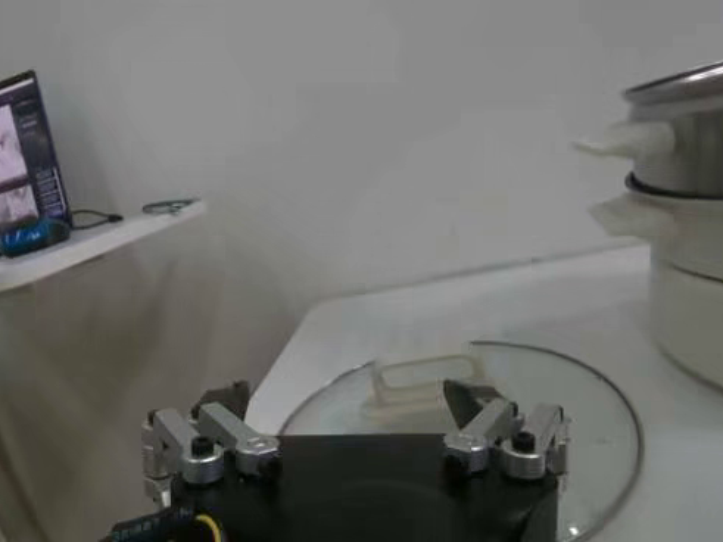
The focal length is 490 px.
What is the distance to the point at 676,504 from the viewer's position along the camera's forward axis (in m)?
0.29

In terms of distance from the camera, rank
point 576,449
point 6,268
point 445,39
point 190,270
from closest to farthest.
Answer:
point 576,449 < point 6,268 < point 445,39 < point 190,270

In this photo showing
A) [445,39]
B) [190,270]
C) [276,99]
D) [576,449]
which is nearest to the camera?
[576,449]

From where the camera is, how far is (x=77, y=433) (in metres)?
1.00

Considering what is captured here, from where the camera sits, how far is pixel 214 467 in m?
0.16

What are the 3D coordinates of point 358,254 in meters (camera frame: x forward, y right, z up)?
(0.779, -0.007, 0.027)

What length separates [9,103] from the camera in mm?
722

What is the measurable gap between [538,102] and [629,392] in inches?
16.89

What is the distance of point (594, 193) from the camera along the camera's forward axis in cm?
69.6

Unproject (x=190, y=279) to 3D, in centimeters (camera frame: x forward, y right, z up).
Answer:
(84.7, -30.8, -1.4)

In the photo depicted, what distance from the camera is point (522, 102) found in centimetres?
67.7

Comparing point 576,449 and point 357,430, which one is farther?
point 357,430

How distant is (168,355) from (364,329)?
1.538ft

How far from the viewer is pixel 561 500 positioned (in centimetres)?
30.5

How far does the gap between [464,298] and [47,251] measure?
498 mm

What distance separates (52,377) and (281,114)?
0.75m

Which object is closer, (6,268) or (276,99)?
(6,268)

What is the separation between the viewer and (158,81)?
2.474ft

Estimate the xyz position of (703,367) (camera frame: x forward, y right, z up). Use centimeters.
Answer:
(37.0, 24.8, -7.0)

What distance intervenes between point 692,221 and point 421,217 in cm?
43.0

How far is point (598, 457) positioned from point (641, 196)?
0.627ft

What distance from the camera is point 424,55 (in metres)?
0.68

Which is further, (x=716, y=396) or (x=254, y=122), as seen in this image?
(x=254, y=122)
